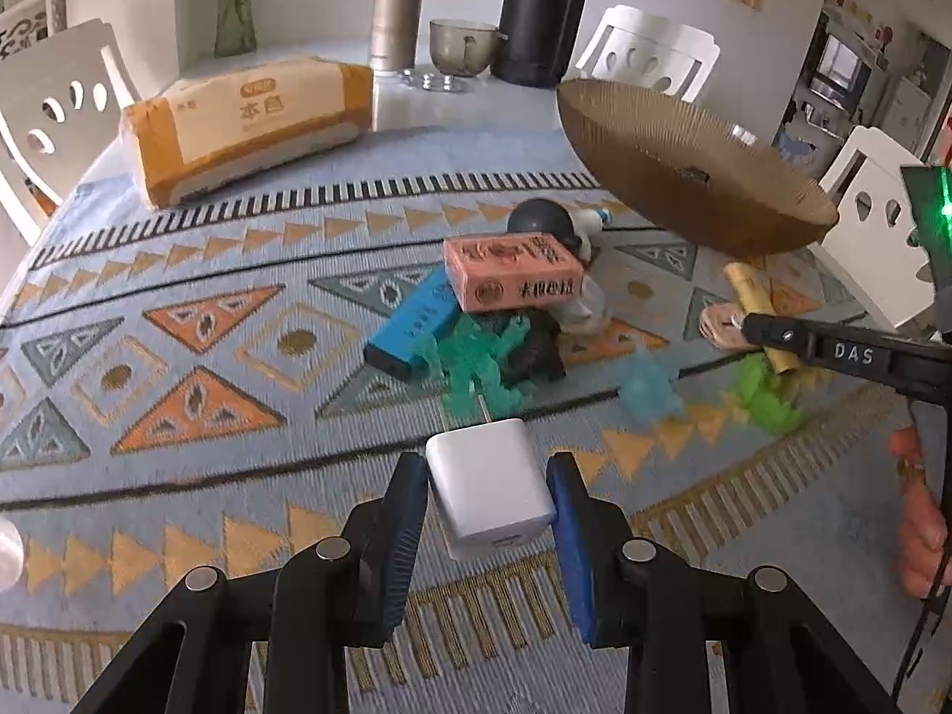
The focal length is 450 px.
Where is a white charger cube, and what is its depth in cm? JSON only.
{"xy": [489, 483], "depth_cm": 10.5}
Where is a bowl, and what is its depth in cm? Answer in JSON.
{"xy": [692, 185], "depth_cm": 23.4}
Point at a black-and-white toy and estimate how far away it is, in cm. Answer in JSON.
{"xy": [547, 221], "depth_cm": 24.4}
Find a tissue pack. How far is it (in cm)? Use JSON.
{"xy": [249, 127], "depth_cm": 26.1}
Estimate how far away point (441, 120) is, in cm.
41.5
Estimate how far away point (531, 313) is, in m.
0.20
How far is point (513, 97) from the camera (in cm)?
51.6
